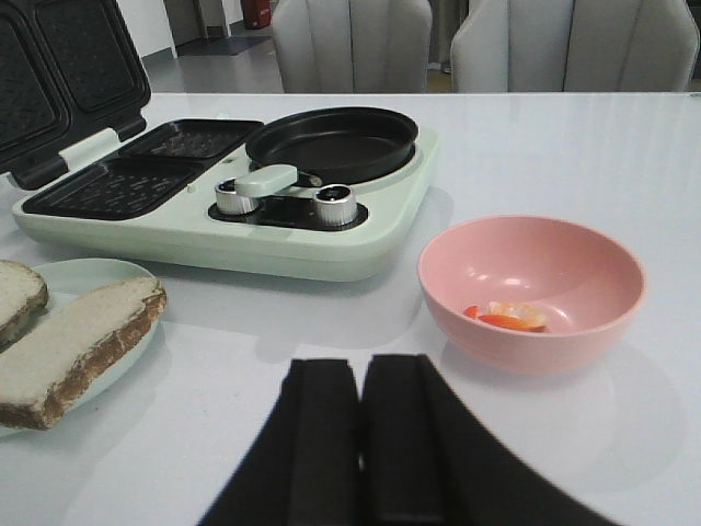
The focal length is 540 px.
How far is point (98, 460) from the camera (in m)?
0.311
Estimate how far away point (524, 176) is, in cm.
58.1
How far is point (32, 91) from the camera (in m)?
0.525
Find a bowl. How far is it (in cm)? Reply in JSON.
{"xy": [553, 265], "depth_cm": 38.0}
